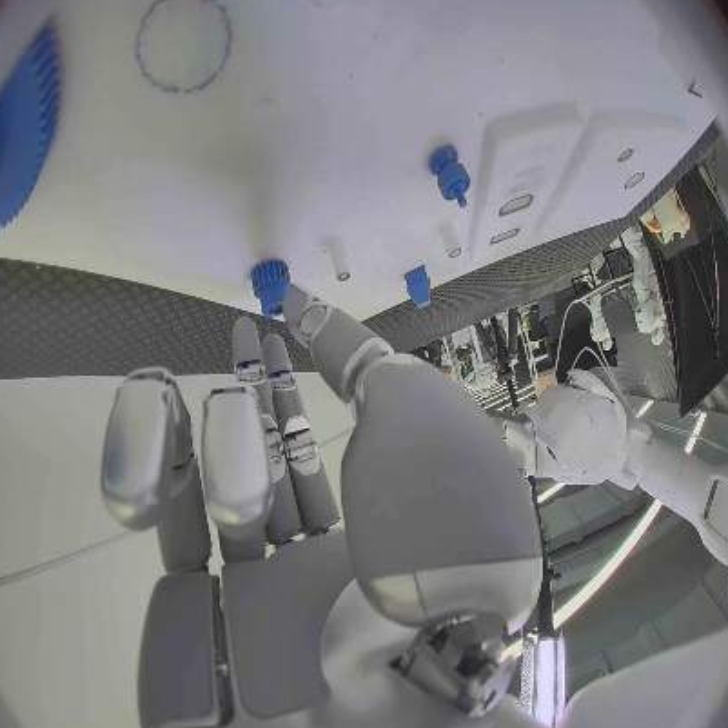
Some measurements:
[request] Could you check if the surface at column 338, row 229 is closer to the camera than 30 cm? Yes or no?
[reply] yes
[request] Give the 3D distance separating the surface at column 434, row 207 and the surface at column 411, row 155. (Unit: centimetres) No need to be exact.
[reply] approximately 4 cm
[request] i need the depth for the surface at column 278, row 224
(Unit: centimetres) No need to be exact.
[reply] approximately 10 cm
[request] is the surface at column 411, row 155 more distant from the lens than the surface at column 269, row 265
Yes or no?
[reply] no
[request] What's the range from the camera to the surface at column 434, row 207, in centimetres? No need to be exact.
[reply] approximately 13 cm
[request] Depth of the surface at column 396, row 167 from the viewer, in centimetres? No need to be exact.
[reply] approximately 9 cm
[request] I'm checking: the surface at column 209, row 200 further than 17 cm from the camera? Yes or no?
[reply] no
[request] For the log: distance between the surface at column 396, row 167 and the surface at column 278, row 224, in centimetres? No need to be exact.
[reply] approximately 6 cm
